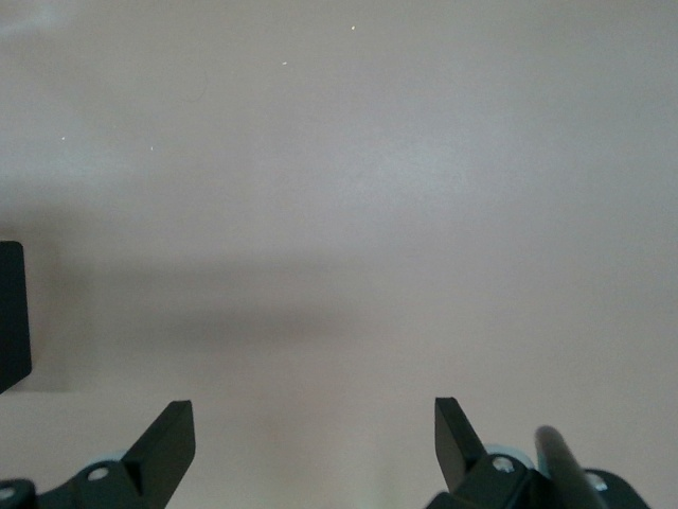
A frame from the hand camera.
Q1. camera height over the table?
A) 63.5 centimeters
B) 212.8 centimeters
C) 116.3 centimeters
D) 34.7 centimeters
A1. A

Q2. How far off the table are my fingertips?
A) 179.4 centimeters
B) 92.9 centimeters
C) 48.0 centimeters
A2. C

